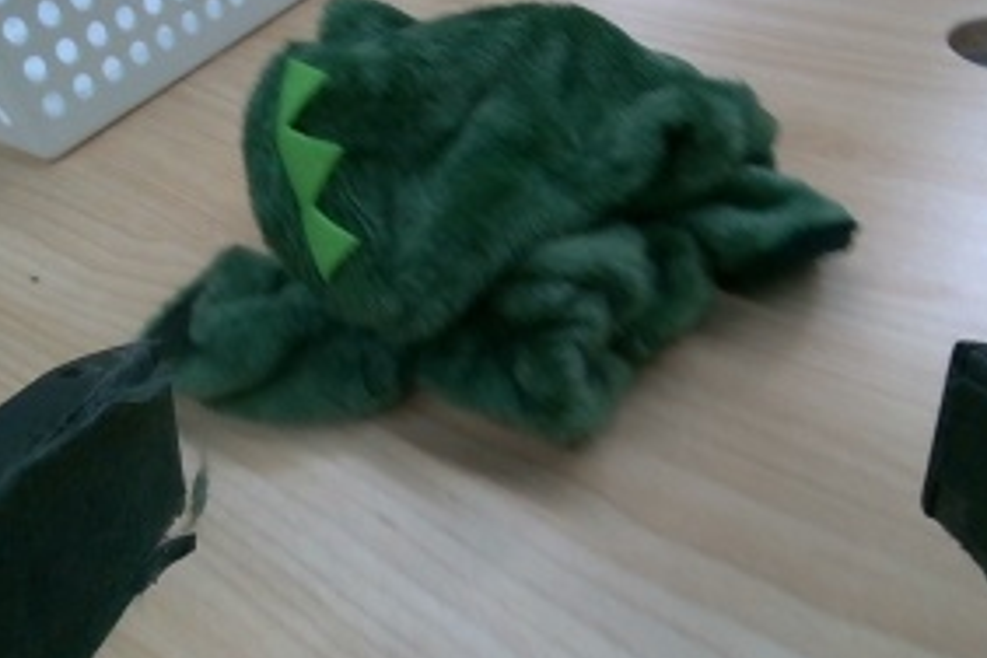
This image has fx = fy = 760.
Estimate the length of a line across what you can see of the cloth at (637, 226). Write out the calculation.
Physical size ≈ 16.3 cm
Edges: (255, 201), (845, 241)
Size in pixels = √((845 - 255)² + (241 - 201)²) = 591 px
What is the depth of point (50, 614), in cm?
6.4
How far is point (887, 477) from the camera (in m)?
0.186
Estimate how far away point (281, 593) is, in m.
0.178
